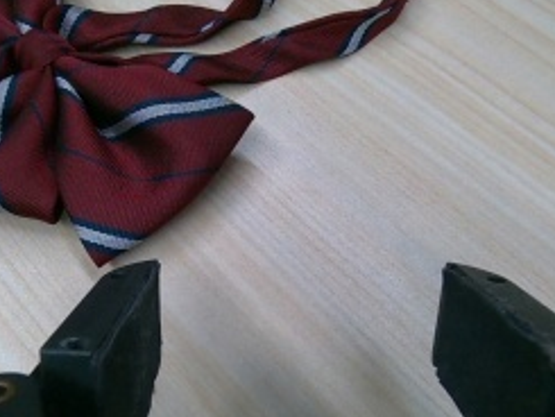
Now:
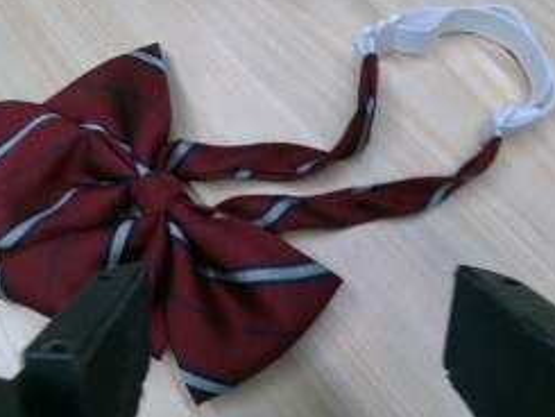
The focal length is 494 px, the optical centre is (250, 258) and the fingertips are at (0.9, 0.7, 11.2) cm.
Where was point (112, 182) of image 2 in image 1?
out of view
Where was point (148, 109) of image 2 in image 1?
out of view
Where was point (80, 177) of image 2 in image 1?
out of view
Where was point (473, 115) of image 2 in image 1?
out of view
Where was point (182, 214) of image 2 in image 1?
[68, 63]
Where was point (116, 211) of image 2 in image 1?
out of view
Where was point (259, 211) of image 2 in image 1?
[159, 64]
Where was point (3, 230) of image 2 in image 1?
out of view
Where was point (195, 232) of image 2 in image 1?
[84, 78]
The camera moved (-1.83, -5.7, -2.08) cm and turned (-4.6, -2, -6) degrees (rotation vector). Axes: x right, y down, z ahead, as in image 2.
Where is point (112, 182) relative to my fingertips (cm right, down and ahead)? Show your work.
In image 1: out of view, so can't triangulate
Depth: about 16.6 cm
Right of the camera = (x - centre x) * depth / focal length = (112 - 250) * 16.6 / 494 = -4.6 cm
Down from the camera = (y - centre y) * depth / focal length = (182 - 258) * 16.6 / 494 = -2.6 cm
Offset = (right, down, depth) - fingertips = (-4.6, -2.6, 16.6) - (0.9, 0.7, 11.2) = (-5.5, -3.3, 5.4) cm
Would closing now pinch that exact spot? no
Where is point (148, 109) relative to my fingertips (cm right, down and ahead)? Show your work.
In image 1: out of view, so can't triangulate
Depth: about 17.0 cm
Right of the camera = (x - centre x) * depth / focal length = (148 - 250) * 17.0 / 494 = -3.5 cm
Down from the camera = (y - centre y) * depth / focal length = (109 - 258) * 17.0 / 494 = -5.1 cm
Offset = (right, down, depth) - fingertips = (-3.5, -5.1, 17.0) - (0.9, 0.7, 11.2) = (-4.4, -5.8, 5.8) cm
Would closing now pinch that exact spot? no
